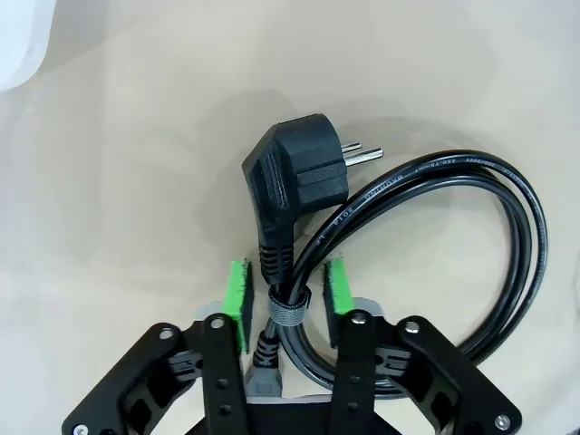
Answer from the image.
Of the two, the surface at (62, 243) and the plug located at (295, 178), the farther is the surface at (62, 243).
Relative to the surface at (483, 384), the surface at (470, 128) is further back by 65 millimeters.
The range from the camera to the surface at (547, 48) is 126 millimeters.
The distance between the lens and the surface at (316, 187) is 115 millimeters.
